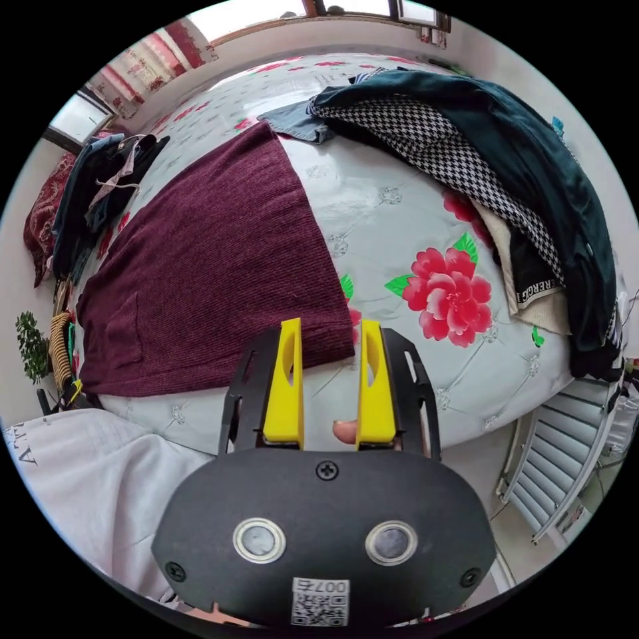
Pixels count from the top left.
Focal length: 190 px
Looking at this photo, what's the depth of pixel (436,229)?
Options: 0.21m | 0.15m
0.21m
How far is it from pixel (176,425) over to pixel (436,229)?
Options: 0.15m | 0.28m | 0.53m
0.53m
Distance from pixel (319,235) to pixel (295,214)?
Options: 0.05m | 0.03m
0.05m
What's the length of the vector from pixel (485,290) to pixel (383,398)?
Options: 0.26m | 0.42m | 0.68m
0.26m
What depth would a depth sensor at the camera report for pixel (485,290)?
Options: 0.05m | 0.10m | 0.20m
0.20m
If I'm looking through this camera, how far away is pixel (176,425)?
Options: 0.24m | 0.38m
0.24m
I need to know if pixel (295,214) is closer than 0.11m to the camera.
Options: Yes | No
No
